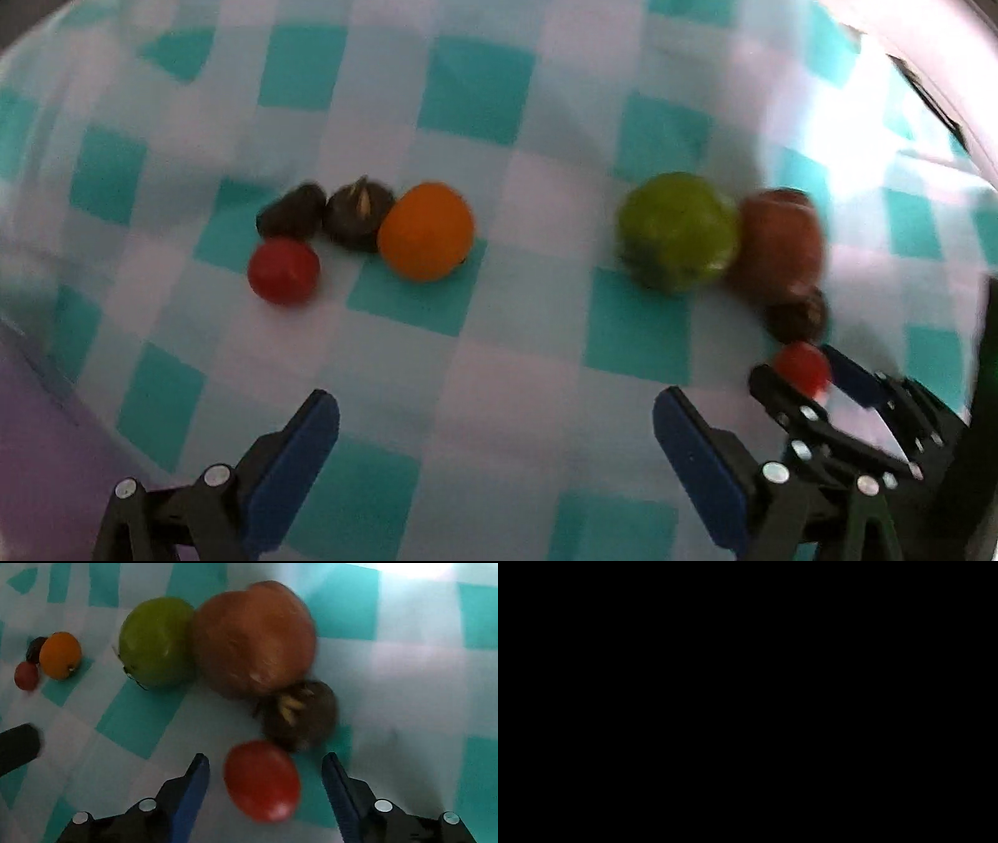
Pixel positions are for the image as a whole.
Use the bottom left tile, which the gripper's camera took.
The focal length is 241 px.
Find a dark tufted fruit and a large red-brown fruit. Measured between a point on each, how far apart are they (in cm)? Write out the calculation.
Dark tufted fruit: pixel (300, 713), depth ≈ 12.8 cm
Large red-brown fruit: pixel (252, 638), depth ≈ 12.4 cm
Difference in the image plane ≈ 4.7 cm
Depth difference = 12.8 - 12.4 = 0.4 cm
Straight-line distance = √(difference in the image plane² + depth difference²) = √(4.7² + 0.4²) = 4.7 cm
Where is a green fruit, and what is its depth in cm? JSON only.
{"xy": [156, 647], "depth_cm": 14.6}
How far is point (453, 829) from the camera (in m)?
0.058
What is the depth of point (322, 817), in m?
0.121
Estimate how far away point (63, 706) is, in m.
0.170
